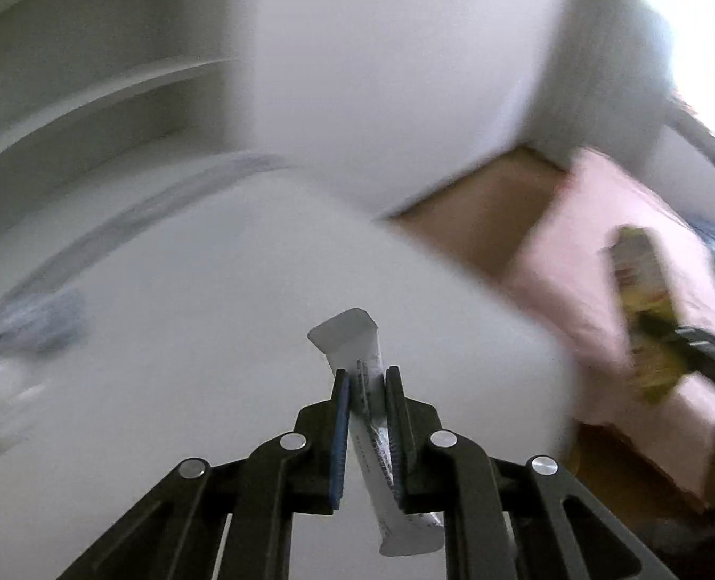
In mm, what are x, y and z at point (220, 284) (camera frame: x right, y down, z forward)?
(-105, -4, 237)

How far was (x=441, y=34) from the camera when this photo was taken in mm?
759

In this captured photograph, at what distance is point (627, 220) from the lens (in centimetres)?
102.9

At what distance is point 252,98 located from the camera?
507mm

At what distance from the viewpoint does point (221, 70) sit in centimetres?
27.7

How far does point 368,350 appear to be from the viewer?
114 mm

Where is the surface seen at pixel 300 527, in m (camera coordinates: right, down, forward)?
(-0.031, 0.126, 0.140)

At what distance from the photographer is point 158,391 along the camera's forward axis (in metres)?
0.17

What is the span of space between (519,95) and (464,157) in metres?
0.72

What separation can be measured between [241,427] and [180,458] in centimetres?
4.3

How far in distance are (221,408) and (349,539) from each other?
0.11m

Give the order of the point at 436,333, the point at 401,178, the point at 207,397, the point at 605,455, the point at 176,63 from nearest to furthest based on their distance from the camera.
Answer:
the point at 207,397, the point at 436,333, the point at 176,63, the point at 605,455, the point at 401,178

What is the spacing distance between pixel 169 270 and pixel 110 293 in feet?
0.19

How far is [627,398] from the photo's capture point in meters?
0.52

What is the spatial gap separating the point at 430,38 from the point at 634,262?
35.34 inches

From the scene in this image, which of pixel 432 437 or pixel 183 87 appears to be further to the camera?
pixel 183 87

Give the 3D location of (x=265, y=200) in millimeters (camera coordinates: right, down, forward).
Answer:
(-92, -89, 311)

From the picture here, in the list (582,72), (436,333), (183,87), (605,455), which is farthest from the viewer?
(582,72)

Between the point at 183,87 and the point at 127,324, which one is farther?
the point at 183,87

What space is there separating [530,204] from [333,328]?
200.5 centimetres

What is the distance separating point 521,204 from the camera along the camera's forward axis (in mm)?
1715

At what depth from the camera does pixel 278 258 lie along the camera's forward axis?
0.863 feet

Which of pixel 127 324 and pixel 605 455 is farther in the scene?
pixel 605 455
